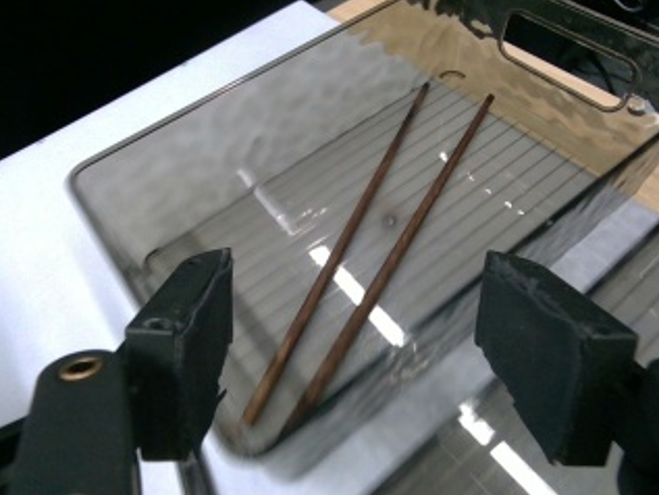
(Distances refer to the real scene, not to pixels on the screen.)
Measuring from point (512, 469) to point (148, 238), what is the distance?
0.705ft

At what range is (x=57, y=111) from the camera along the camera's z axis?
1.243ft

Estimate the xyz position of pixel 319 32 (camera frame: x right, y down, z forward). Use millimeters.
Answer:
(-9, -176, 369)

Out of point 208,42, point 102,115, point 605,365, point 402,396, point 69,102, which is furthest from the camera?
point 208,42

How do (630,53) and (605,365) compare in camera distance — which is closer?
(605,365)

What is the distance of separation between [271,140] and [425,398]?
0.166 meters

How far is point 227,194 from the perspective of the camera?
274mm

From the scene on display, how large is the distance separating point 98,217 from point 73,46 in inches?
10.47

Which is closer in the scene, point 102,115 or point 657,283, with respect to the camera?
point 657,283

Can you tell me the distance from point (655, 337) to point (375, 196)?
0.156m

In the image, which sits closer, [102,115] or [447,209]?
[447,209]

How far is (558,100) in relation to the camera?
27.8 centimetres

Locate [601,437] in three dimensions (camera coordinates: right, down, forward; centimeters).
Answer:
(4.3, 3.0, 7.3)

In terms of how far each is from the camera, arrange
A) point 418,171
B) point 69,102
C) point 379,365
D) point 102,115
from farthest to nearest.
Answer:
point 69,102 > point 102,115 > point 418,171 > point 379,365

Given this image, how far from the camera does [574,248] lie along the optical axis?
246 millimetres

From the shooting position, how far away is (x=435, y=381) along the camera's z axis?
0.213 meters

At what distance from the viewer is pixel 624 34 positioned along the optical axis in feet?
0.755

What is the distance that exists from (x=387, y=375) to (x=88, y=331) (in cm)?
17.3

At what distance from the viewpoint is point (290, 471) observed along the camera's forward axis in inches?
6.83

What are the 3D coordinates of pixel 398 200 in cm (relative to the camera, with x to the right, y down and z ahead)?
(4.1, -2.8, 27.1)

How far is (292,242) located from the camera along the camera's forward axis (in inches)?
10.30

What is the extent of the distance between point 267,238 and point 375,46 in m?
0.132

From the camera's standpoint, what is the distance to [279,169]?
0.948ft
